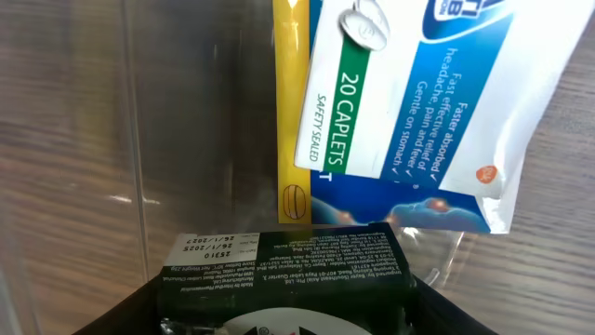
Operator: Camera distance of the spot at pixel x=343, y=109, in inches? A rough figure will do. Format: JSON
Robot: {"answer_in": 3}
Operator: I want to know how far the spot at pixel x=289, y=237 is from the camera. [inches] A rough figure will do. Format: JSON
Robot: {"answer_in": 3}
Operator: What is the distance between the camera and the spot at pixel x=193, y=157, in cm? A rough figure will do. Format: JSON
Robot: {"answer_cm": 15}
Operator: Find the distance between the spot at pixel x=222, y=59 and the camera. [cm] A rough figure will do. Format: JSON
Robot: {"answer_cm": 13}
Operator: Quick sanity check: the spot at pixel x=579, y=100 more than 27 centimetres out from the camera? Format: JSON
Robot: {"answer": false}
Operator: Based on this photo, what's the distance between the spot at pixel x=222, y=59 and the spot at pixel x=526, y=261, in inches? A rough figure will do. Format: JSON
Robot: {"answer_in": 7}
